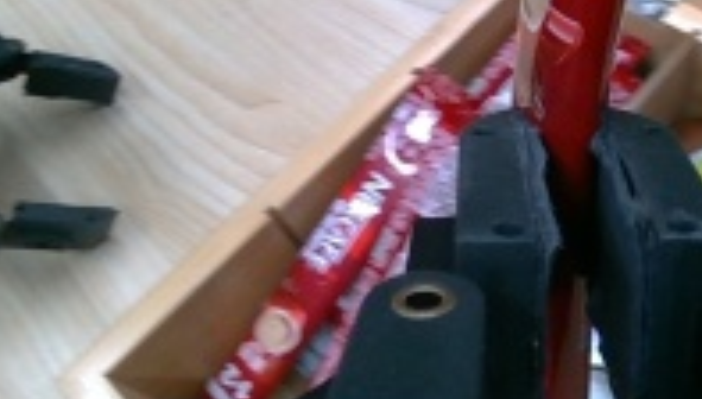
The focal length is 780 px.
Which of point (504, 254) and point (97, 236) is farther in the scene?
point (97, 236)

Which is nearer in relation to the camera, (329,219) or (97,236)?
(329,219)

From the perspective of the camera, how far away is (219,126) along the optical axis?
0.39 metres

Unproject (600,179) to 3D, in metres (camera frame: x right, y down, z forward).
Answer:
(0.029, -0.002, 0.087)

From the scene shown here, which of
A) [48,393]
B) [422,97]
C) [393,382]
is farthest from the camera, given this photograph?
[48,393]

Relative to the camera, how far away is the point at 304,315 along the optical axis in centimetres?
27.2

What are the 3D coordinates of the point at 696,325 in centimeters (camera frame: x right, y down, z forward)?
(3.3, 1.2, 7.2)

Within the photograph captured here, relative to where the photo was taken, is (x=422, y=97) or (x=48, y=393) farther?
(x=48, y=393)

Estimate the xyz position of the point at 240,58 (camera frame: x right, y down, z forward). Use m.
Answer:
(-0.054, -0.072, 0.405)

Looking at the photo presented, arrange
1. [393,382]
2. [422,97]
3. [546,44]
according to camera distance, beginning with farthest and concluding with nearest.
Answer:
[422,97], [546,44], [393,382]

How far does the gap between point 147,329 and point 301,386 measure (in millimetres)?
56

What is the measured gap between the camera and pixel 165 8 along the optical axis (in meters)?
0.44

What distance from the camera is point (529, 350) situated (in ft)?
0.25

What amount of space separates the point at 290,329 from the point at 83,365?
0.203ft

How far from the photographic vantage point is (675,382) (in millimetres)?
74

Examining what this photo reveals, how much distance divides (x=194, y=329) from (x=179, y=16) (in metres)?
0.22

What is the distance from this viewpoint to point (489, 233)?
7.5cm

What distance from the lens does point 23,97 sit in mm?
438

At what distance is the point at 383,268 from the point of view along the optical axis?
260 millimetres

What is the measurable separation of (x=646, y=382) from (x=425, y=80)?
0.658 ft

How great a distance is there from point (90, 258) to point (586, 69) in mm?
320

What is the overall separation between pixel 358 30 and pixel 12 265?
190 millimetres

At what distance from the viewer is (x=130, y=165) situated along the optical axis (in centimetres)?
39.3
